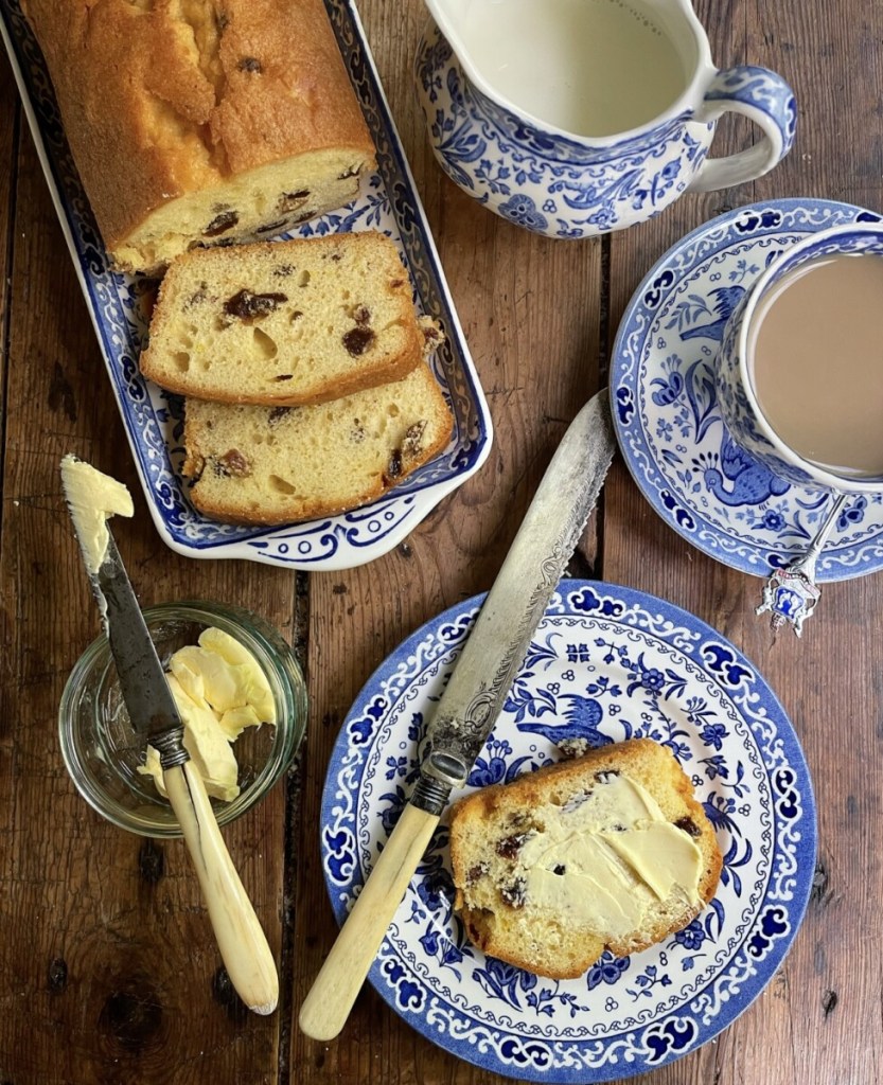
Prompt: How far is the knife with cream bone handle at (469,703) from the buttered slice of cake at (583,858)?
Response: approx 69 millimetres

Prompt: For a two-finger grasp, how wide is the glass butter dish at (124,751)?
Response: That'd be about 89 millimetres.

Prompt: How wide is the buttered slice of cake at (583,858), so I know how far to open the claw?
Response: 94 millimetres

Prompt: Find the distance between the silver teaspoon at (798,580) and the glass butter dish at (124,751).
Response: ~249 millimetres

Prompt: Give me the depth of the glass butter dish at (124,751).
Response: Estimated at 564 millimetres.

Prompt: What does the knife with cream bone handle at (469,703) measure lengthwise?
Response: Estimated 253 millimetres.

